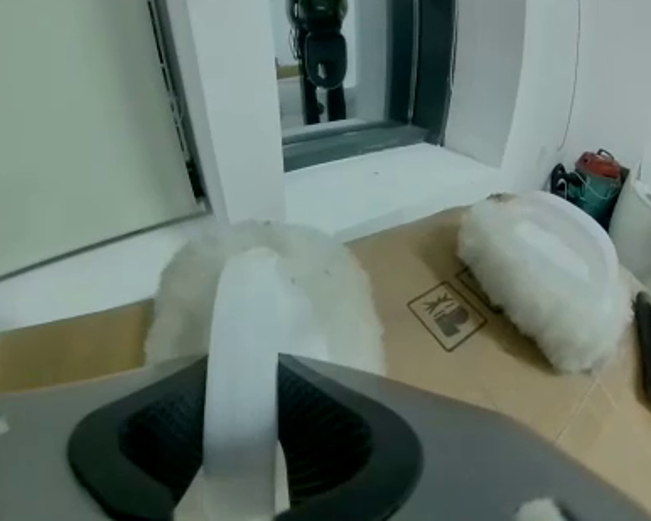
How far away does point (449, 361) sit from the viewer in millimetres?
188

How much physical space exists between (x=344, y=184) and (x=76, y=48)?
0.631 metres

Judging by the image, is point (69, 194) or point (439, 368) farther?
point (69, 194)

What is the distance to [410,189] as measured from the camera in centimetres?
64.8

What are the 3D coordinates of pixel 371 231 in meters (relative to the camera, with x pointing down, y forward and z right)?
(-0.060, 0.549, 0.099)

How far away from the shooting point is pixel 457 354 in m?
0.192

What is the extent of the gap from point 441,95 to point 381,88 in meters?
0.271

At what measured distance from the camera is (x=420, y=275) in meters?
0.246

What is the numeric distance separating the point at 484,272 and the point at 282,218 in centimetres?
28.2

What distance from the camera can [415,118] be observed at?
0.927 metres

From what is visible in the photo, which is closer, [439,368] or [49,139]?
[439,368]

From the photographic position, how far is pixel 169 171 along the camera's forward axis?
406mm

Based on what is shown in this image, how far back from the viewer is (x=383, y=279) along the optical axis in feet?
0.790

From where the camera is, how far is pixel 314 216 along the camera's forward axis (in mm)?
525

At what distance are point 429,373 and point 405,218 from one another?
18.41 inches

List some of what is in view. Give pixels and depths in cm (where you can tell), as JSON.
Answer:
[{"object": "white strap handle", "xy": [240, 354]}, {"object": "cardboard", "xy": [466, 338], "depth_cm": 20.1}]

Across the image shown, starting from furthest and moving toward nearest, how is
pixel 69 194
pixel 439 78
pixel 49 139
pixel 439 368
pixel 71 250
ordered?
pixel 439 78 > pixel 71 250 > pixel 69 194 > pixel 49 139 > pixel 439 368

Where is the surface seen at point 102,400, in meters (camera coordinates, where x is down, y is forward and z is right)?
(0.045, 0.053, -0.063)
